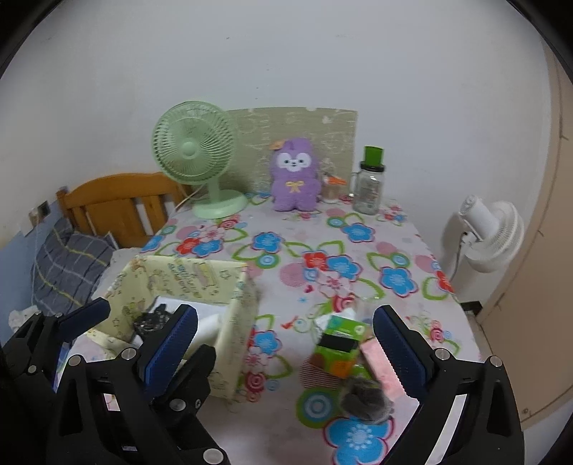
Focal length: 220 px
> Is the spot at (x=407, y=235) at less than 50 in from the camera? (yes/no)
yes
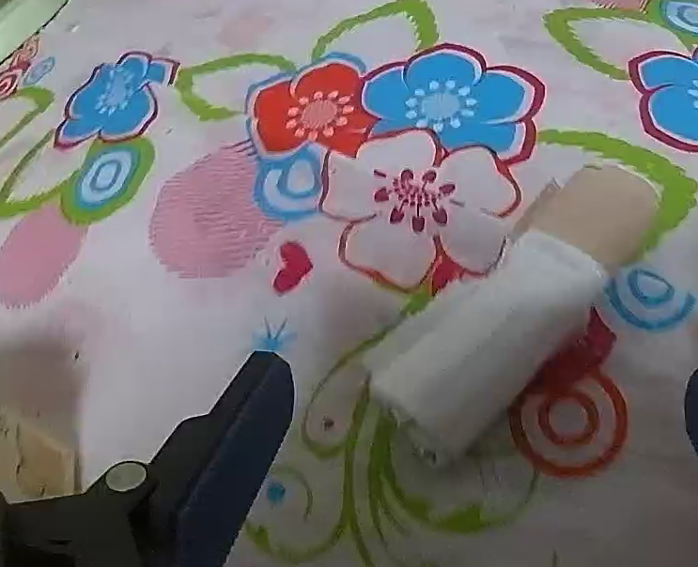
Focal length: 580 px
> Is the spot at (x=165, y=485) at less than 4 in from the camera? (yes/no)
yes
